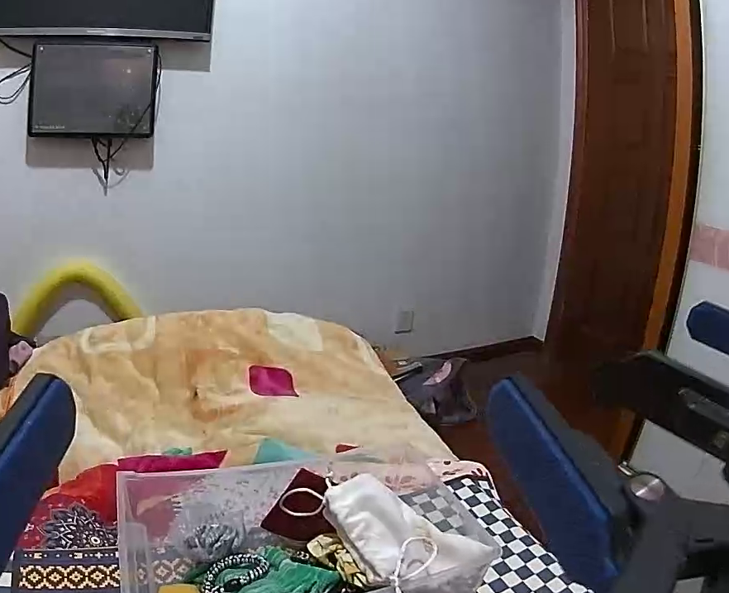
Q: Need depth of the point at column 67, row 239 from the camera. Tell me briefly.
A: The point at column 67, row 239 lies at roughly 55.2 inches from the camera.
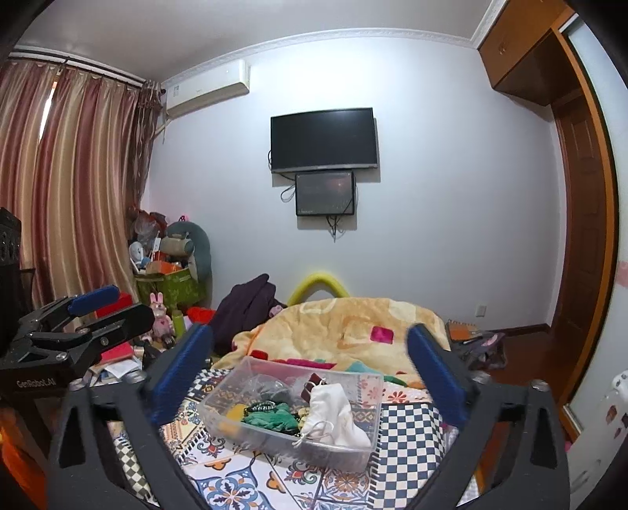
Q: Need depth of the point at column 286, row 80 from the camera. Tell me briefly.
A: The point at column 286, row 80 lies at roughly 59.5 inches from the camera.
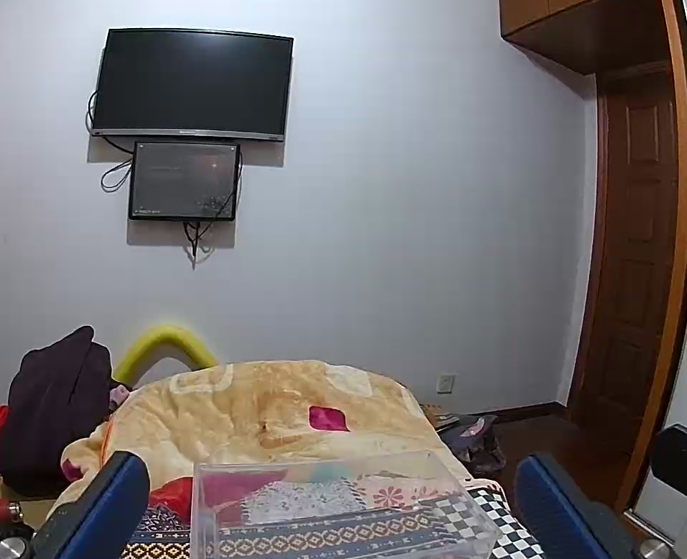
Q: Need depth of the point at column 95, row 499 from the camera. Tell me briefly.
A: The point at column 95, row 499 lies at roughly 3.0 inches from the camera.
